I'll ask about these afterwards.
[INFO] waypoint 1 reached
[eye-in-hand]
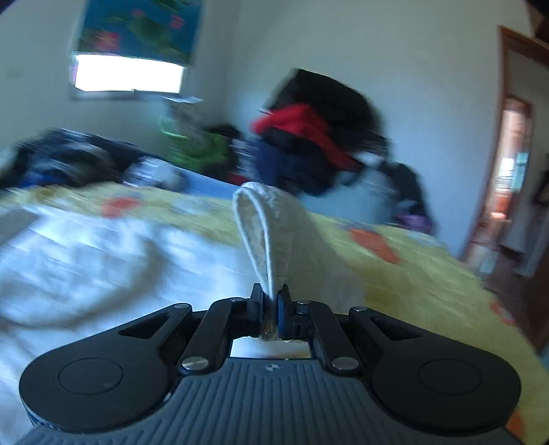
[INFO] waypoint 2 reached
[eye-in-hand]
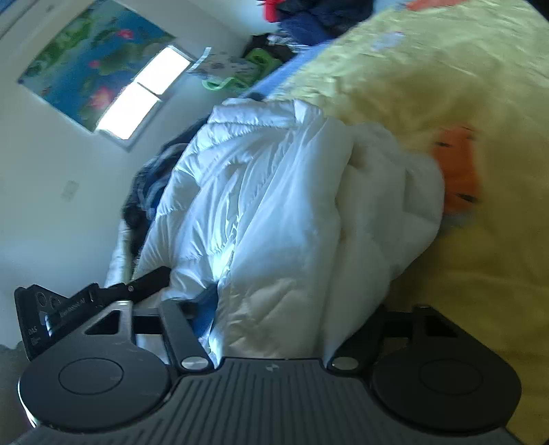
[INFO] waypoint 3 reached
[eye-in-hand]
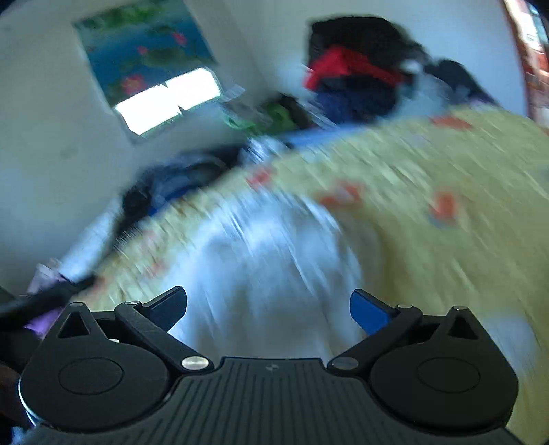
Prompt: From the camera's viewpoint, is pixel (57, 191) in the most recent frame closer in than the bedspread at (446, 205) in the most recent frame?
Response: No.

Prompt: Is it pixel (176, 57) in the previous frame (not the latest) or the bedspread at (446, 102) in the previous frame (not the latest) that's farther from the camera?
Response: Pixel (176, 57) in the previous frame (not the latest).

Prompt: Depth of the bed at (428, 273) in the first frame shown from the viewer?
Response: 0.42 m.

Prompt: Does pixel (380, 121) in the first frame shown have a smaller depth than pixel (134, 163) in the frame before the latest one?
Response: Yes.

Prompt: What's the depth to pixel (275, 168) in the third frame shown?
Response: 0.77 m.

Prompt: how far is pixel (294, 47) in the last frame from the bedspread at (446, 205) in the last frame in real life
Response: 2.47 m.

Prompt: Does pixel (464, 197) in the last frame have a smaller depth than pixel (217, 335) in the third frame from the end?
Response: No.

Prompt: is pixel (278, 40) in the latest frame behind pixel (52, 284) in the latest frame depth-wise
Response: Yes.

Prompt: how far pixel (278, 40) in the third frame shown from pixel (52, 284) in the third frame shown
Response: 2.75 m.

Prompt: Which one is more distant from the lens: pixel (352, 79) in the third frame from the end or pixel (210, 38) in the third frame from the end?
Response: Pixel (210, 38) in the third frame from the end.

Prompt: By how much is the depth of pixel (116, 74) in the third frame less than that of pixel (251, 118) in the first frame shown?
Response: 0.71 m.

